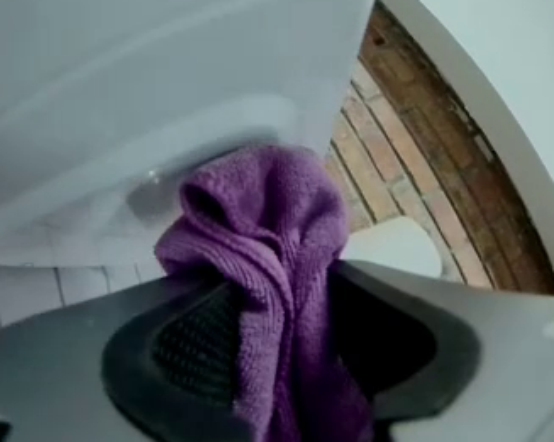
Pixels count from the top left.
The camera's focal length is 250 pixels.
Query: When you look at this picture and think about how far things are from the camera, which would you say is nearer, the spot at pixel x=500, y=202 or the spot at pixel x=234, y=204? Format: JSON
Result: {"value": "spot at pixel x=234, y=204"}
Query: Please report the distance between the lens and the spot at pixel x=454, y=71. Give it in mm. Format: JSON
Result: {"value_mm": 418}
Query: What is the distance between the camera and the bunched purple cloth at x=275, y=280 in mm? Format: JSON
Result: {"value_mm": 91}
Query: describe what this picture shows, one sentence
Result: A gripper with dark pads holds a purple cloth against a smooth whitish surface, with a brick-patterned area visible to the right.
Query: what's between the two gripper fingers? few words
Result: a purple cloth
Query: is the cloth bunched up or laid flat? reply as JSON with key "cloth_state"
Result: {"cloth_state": "bunched up"}
